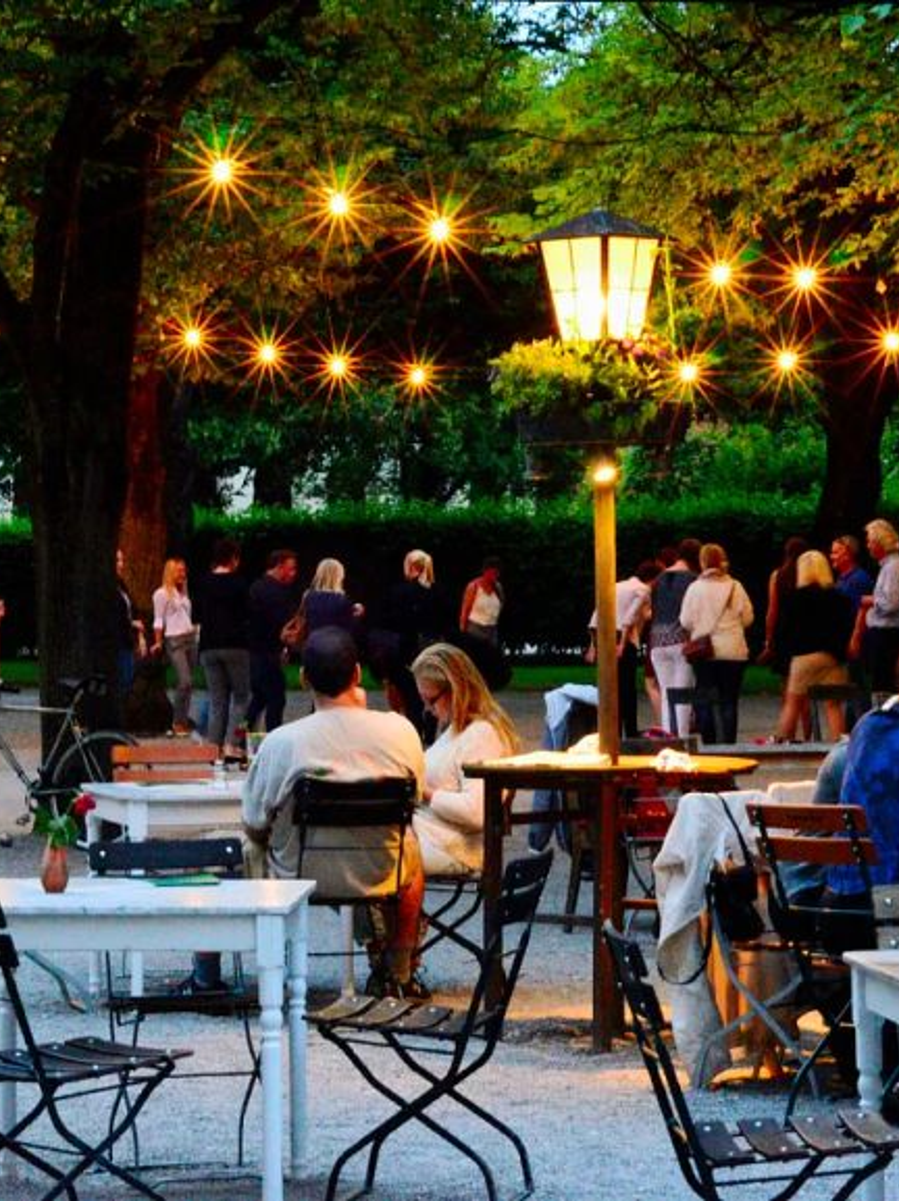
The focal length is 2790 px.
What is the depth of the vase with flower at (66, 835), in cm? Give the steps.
Edge pixels: (82, 791), (48, 893)
Real size ≈ 33.1 cm
Apparent size = √((82 − 48)² + (893 − 791)²) = 108 px
Depth = focal length × real size / apparent size = 2790 × 33.1 / 108 = 855.1 cm
